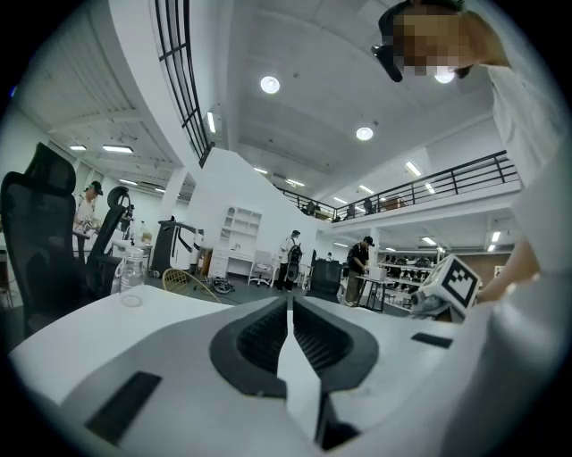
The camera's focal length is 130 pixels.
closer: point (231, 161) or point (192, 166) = point (192, 166)
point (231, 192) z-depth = 3.70 metres
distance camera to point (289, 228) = 4.29 metres
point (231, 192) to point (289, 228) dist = 2.07 metres
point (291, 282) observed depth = 3.46 metres
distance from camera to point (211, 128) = 5.00 metres
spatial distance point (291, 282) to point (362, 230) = 3.58 metres
